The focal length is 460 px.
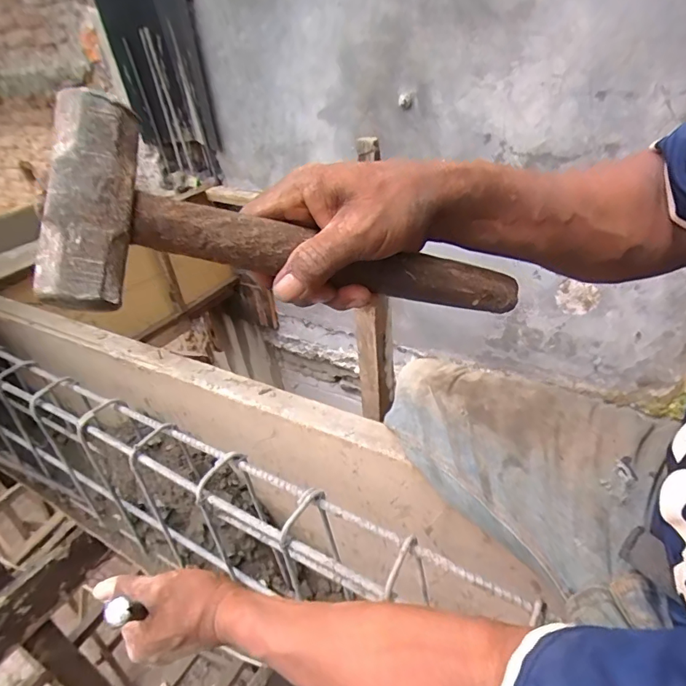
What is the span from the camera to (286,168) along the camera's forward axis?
55.92 inches

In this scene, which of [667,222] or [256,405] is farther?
[256,405]

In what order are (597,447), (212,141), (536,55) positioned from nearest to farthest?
(597,447), (536,55), (212,141)

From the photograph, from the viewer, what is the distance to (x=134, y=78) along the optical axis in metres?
1.57

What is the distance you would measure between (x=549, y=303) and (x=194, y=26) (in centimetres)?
130.7

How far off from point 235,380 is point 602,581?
557mm

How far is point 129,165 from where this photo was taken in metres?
0.22

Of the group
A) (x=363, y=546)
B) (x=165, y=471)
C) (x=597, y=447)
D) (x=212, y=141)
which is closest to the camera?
(x=597, y=447)

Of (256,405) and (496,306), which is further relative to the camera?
(256,405)

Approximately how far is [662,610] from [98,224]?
0.40 meters

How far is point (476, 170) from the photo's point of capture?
290 mm

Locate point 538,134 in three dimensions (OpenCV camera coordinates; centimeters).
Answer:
(44.7, -47.8, 105.9)

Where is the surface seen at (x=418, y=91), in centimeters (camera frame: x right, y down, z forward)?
(18.6, -61.6, 113.1)

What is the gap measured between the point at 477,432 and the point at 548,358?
3.386 feet

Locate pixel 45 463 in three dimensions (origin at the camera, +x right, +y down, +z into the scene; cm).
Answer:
(-63.7, 25.7, 99.1)

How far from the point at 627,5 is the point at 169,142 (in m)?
1.45

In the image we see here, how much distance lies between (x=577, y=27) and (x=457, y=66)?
24.8 centimetres

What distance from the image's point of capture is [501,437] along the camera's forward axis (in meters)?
0.48

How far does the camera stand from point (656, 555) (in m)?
0.29

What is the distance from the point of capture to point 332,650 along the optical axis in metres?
0.29

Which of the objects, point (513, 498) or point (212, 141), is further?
point (212, 141)

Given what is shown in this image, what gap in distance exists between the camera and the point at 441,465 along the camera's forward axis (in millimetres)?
525

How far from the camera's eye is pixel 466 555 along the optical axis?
0.60 meters
